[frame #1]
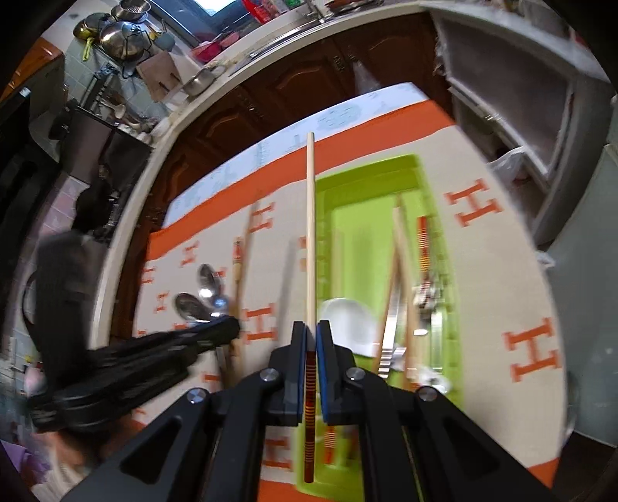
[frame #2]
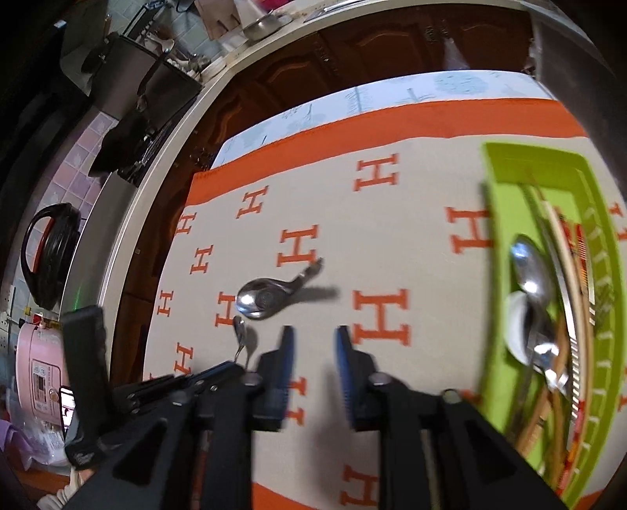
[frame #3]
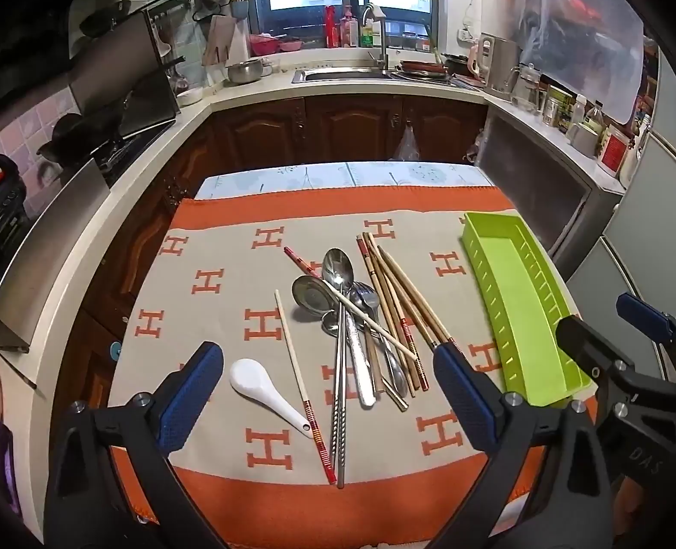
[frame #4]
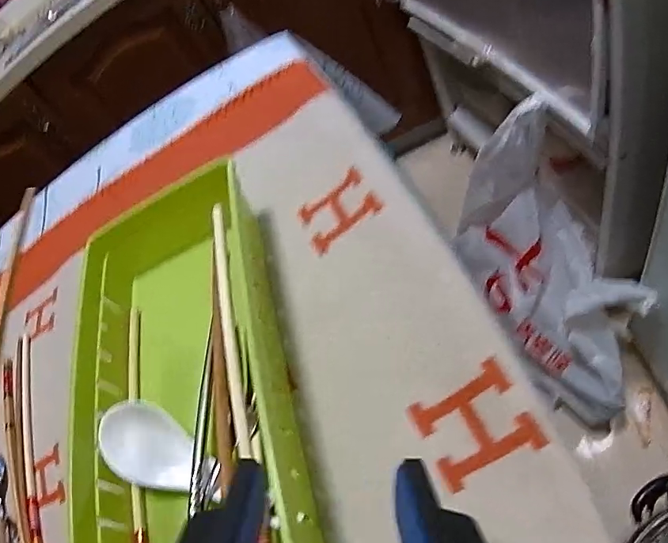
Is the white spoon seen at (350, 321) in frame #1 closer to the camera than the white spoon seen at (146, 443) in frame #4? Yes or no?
Yes.
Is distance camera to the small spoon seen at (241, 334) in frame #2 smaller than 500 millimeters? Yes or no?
Yes.
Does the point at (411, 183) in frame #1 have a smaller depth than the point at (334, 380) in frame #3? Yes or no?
Yes.
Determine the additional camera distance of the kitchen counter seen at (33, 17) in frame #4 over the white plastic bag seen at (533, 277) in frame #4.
Approximately 311 millimeters.
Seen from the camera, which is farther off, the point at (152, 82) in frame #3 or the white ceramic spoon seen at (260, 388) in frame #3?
The point at (152, 82) in frame #3.
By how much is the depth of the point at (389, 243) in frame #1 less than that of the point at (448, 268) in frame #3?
138 millimeters.
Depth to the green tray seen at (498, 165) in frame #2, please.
Approximately 148 millimeters.
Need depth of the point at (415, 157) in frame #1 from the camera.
Approximately 196 millimeters.
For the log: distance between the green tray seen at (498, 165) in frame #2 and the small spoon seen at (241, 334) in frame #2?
Approximately 300 millimeters.
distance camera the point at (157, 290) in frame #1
Approximately 425 millimeters.
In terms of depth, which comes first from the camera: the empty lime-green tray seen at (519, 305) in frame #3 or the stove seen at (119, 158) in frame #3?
The empty lime-green tray.
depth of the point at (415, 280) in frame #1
Approximately 196 millimeters.
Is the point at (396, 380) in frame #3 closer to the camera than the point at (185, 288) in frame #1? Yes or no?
Yes.
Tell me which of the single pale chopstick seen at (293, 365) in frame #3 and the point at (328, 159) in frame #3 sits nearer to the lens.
The single pale chopstick seen at (293, 365) in frame #3.
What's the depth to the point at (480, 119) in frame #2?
Approximately 194 millimeters.
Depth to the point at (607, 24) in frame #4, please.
Approximately 409 millimeters.
